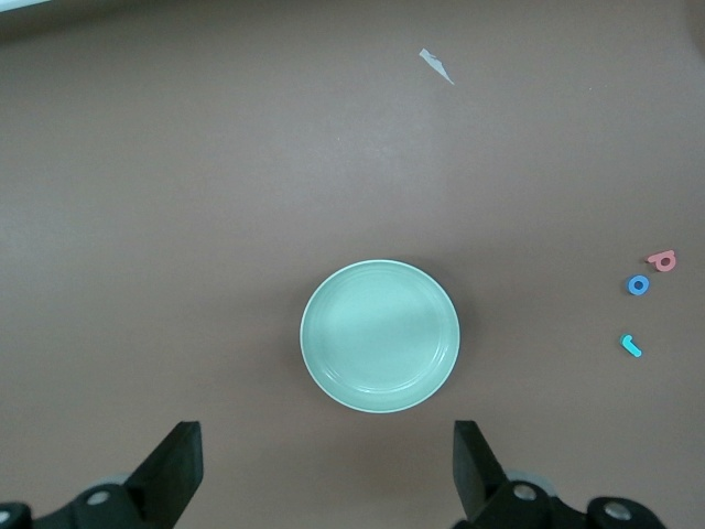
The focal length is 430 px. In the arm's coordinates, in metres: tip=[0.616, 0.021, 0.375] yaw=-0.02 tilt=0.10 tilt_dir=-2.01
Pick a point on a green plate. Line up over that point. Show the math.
Green plate: pixel (380, 330)
Spot straight below the gripper: (359, 266)
Offset right in the image ≈ 0.025 m
Offset up in the image ≈ -0.086 m
Image right, in the arm's axes = (cos(yaw), sin(yaw)) = (cos(-0.02), sin(-0.02)) = (1.000, -0.020)
Image up, in the arm's axes = (-sin(yaw), cos(yaw)) = (0.020, 1.000)
Move = offset right × image right + offset up × image up = 0.025 × (1.000, -0.020) + (-0.086) × (0.020, 1.000) = (0.023, -0.086) m
New position = tip + move = (0.616, 0.021) + (0.023, -0.086) = (0.639, -0.065) m
Length of the move = √(0.023² + (-0.086)²) = 0.089 m
Lined up to begin with (within 0.02 m)? 0.089 ≥ 0.02, so no
